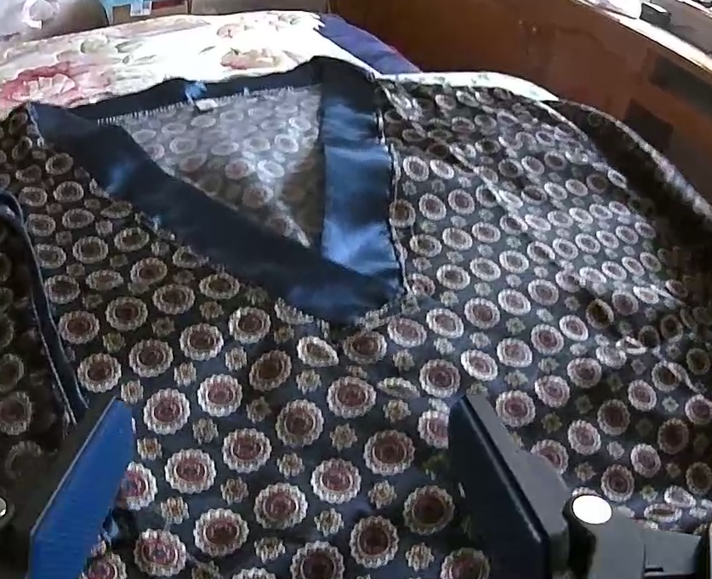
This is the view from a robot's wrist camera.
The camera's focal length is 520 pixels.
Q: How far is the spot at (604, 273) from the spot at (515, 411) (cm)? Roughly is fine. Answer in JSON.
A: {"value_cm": 12}
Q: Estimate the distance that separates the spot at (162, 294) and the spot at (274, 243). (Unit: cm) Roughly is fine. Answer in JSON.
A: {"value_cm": 6}
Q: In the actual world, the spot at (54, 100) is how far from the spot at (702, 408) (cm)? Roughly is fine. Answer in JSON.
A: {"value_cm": 100}
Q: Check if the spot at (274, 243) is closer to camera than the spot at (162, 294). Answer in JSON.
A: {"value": false}
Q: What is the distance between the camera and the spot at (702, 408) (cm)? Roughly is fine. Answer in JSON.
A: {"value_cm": 20}
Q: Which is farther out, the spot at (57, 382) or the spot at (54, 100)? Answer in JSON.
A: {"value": "spot at (54, 100)"}
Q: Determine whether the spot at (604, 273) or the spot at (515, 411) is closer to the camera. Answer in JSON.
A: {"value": "spot at (515, 411)"}
